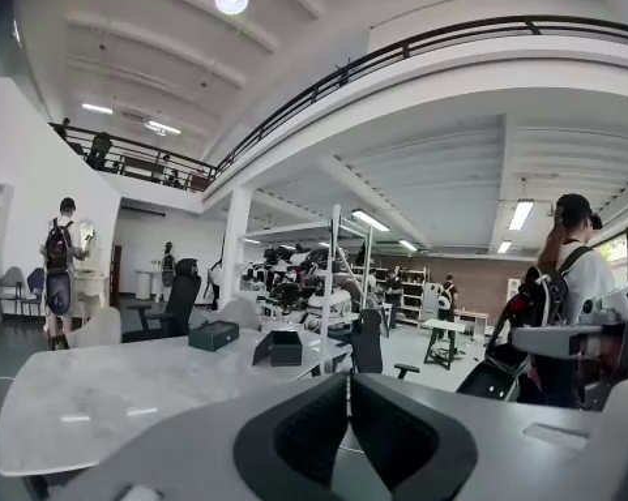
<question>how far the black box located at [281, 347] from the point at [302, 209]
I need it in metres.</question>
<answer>~4.12 metres</answer>
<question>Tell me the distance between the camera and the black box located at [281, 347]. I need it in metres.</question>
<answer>~0.73 metres</answer>
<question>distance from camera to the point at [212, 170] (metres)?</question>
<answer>~5.14 metres</answer>
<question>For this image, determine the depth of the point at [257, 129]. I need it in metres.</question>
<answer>~3.48 metres</answer>
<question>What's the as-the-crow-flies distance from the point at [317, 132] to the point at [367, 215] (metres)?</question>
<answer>~1.72 metres</answer>
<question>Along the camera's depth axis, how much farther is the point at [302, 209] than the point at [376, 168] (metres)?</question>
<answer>~2.09 metres</answer>
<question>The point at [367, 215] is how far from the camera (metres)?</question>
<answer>~3.23 metres</answer>
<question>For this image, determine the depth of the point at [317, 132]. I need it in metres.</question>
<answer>~1.86 metres</answer>
